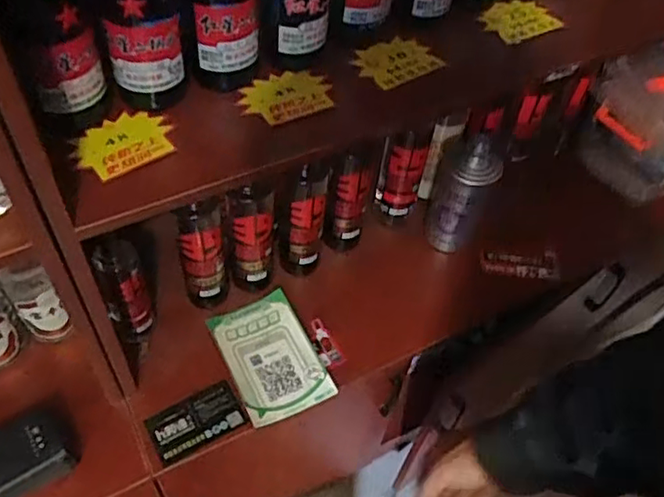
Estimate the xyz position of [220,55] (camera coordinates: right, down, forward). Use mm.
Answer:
(-113, -196, 596)

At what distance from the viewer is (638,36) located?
3.020ft

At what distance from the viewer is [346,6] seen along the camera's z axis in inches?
25.76

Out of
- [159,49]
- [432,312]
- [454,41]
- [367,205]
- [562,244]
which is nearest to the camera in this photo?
[159,49]

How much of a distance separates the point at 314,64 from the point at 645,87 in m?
0.602

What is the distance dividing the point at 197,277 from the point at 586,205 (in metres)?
0.666

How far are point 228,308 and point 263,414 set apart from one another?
172mm

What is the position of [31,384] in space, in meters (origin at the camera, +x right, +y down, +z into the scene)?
(-0.416, 0.188, 0.811)

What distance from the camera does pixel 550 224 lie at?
107.6 centimetres

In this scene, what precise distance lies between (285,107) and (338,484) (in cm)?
93.6

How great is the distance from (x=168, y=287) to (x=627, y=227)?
777 mm

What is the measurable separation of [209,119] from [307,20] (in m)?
0.145

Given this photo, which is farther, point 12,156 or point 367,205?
point 367,205

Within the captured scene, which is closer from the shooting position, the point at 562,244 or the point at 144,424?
the point at 144,424

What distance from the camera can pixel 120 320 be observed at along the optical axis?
776 mm

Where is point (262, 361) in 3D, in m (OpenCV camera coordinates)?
(-0.096, 0.154, 0.826)

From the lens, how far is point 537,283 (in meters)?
0.957

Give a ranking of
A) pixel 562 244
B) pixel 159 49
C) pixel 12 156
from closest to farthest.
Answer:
pixel 12 156
pixel 159 49
pixel 562 244

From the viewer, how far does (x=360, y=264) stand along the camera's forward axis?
94.0 cm

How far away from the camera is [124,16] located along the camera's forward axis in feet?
1.696

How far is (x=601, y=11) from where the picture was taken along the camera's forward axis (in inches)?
33.78

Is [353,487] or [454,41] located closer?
[454,41]

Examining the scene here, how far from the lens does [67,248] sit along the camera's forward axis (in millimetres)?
524
